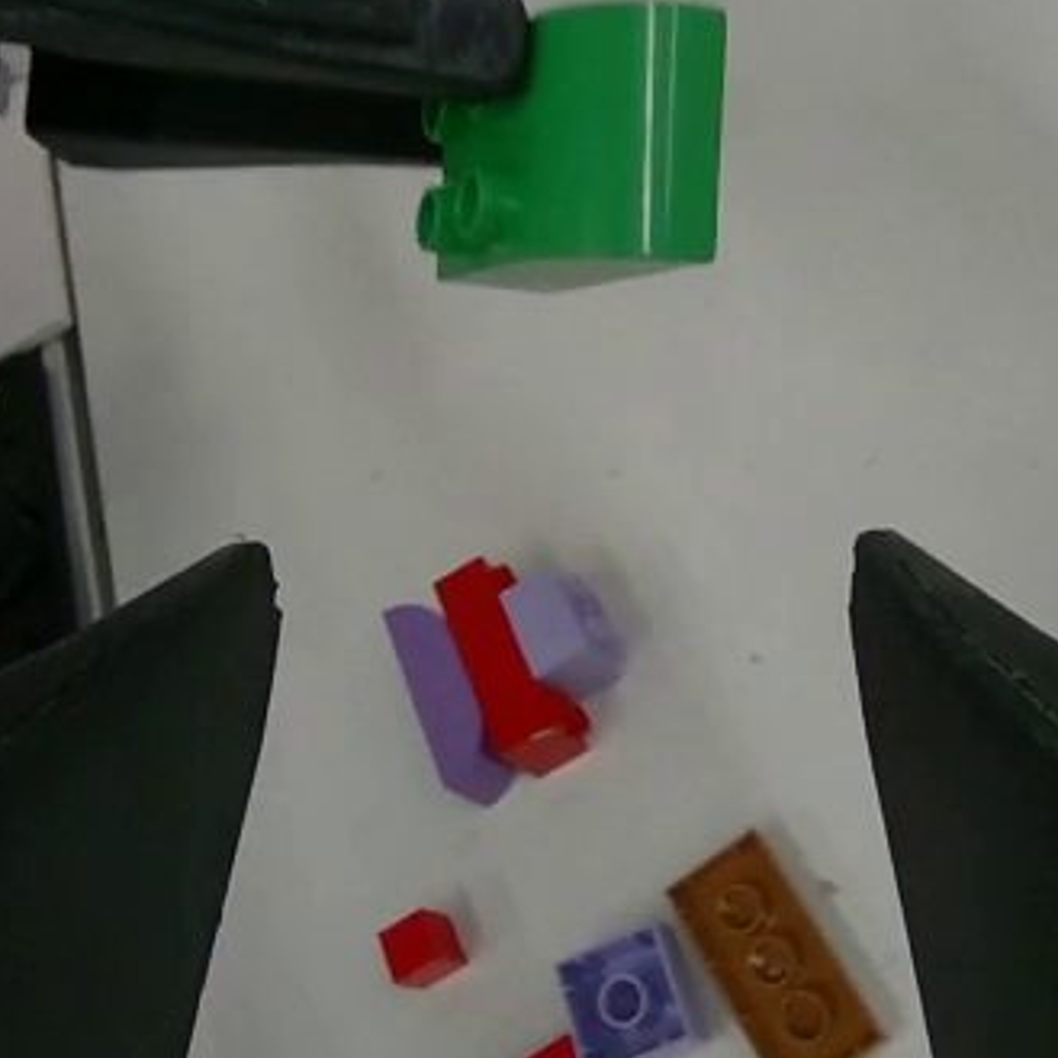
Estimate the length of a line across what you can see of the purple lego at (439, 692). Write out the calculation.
Physical size: about 6.9 cm
Endpoints: (400, 605), (491, 807)
Size in the image = sqrt((491 - 400)^2 + (807 - 605)^2) = 222 px
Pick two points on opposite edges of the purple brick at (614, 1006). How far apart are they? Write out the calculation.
Physical size: about 3.4 cm
Endpoints: (569, 1020), (687, 986)
Size in the image = sqrt((687 - 569)^2 + (1020 - 986)^2) = 123 px
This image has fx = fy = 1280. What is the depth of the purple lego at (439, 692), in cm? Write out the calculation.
Depth = focal length * physical size / size in the image = 1280 * 6.9 / 222 = 39.8 cm
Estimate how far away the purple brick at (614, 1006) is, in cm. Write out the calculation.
Depth = focal length * physical size / size in the image = 1280 * 3.4 / 123 = 35.4 cm
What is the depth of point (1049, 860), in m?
0.08
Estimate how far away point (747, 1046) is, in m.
0.34
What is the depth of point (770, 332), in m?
0.45
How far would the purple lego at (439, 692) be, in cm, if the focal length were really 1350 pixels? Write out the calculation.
Depth = focal length * physical size / size in the image = 1350 * 6.9 / 222 = 42.0 cm
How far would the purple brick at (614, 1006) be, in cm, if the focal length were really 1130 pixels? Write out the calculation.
Depth = focal length * physical size / size in the image = 1130 * 3.4 / 123 = 31.2 cm
